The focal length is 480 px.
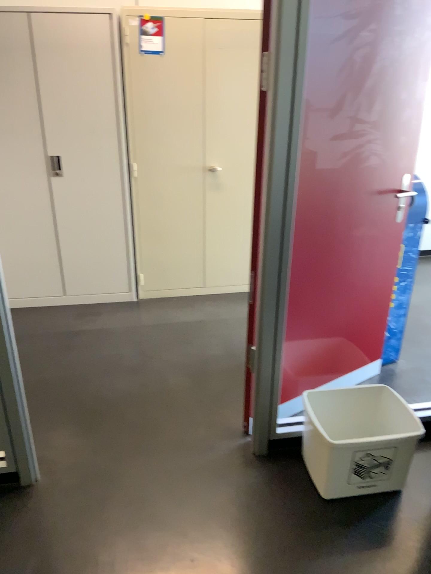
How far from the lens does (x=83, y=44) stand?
2850 millimetres

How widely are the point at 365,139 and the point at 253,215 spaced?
70cm

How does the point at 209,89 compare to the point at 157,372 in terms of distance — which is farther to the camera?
the point at 209,89

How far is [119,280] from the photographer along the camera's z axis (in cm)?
349

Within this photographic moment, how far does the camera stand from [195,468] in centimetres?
204

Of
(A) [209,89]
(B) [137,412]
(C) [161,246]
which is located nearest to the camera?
(B) [137,412]

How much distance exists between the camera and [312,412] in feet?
6.87

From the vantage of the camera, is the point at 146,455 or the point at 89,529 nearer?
the point at 89,529

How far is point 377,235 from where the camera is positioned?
236 cm

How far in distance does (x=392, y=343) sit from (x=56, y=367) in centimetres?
194

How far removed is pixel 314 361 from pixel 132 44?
7.05 feet

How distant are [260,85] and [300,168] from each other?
0.43 meters

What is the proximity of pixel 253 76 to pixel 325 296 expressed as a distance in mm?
1685

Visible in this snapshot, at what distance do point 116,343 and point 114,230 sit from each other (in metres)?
0.81

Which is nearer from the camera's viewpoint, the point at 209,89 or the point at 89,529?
the point at 89,529

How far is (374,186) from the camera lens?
2.21 metres

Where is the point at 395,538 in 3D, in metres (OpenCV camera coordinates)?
(0.66, 0.94, 1.75)

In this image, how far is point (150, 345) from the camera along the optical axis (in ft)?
9.73

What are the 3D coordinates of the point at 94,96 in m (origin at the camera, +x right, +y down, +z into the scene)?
(-0.75, -1.14, 2.97)

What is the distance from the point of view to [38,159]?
305 cm

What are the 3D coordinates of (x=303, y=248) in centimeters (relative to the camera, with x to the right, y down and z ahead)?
(38, -14, 207)

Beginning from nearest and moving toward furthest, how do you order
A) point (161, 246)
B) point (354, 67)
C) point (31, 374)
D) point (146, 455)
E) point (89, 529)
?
1. point (89, 529)
2. point (354, 67)
3. point (146, 455)
4. point (31, 374)
5. point (161, 246)

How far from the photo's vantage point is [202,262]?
11.8 ft
